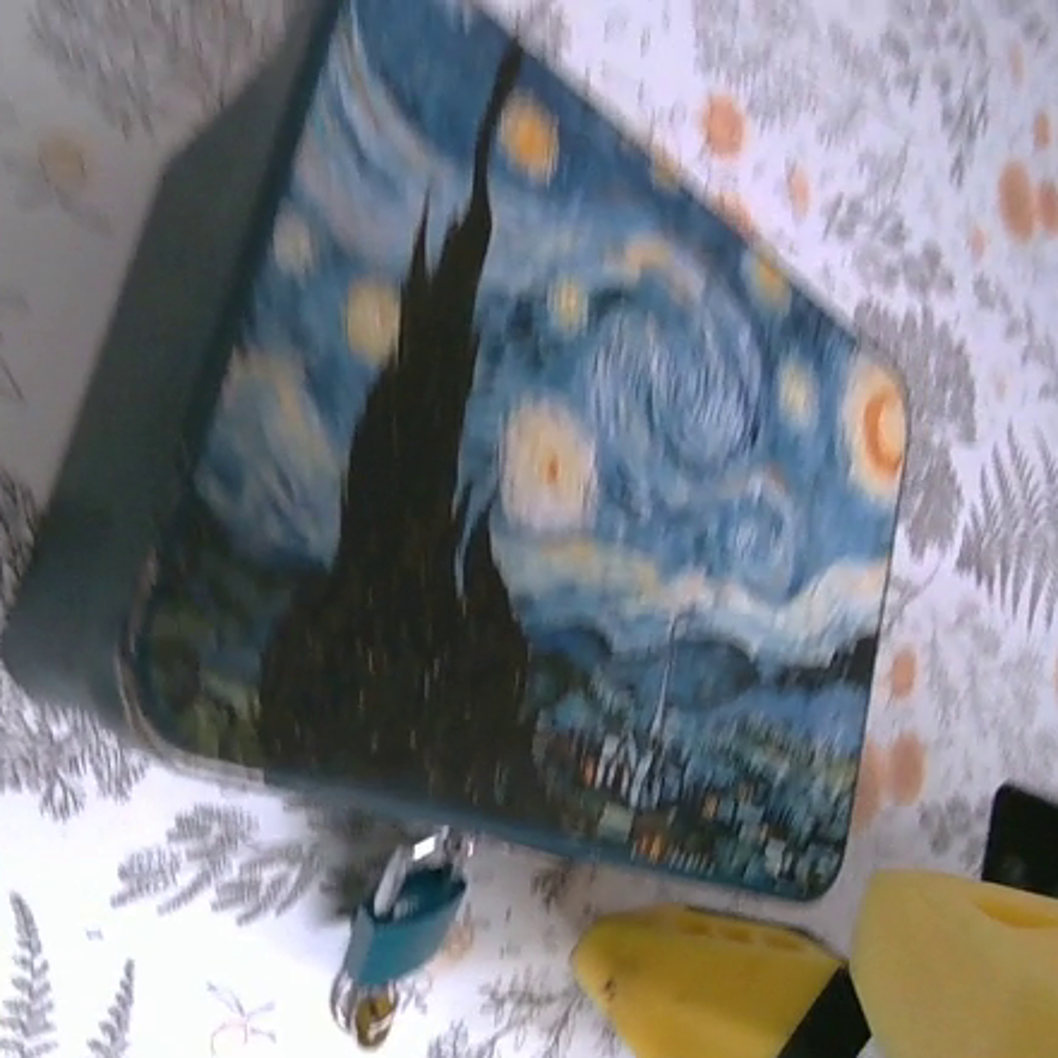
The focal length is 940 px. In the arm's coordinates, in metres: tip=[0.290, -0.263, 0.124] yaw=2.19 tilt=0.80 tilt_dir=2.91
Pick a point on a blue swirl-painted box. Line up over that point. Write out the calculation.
Blue swirl-painted box: pixel (579, 457)
Going straight down, the gripper lands at: (62, 778)
Offset right in the picture ≈ 0.063 m
Offset up in the picture ≈ 0.057 m
Picture right, in the arm's axes = (cos(yaw), sin(yaw)) = (cos(2.19), sin(2.19)) = (-0.580, 0.814)
Picture up, in the arm's axes = (-sin(yaw), cos(yaw)) = (-0.814, -0.580)
Move = offset right · picture right + offset up · picture up = 0.063 · (-0.580, 0.814) + 0.057 · (-0.814, -0.580) = (-0.083, 0.018) m
Goal = tip + move = (0.290, -0.263) + (-0.083, 0.018) = (0.207, -0.245) m
Length of the move = √((-0.083)² + 0.018²) = 0.085 m
Lined up before the move (within 0.02 m)? 0.085 ≥ 0.02, so no
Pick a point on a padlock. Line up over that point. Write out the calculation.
Padlock: pixel (406, 920)
Going straight down, the gripper lands at: (62, 778)
Offset right in the picture ≈ 0.061 m
Offset up in the picture ≈ -0.033 m
Picture right, in the arm's axes = (cos(yaw), sin(yaw)) = (cos(2.19), sin(2.19)) = (-0.580, 0.814)
Picture up, in the arm's axes = (-sin(yaw), cos(yaw)) = (-0.814, -0.580)
Move = offset right · picture right + offset up · picture up = 0.061 · (-0.580, 0.814) + (-0.033) · (-0.814, -0.580) = (-0.009, 0.069) m
Goal = tip + move = (0.290, -0.263) + (-0.009, 0.069) = (0.281, -0.194) m
Length of the move = √((-0.009)² + 0.069²) = 0.070 m
Lined up before the move (within 0.02 m)? 0.070 ≥ 0.02, so no
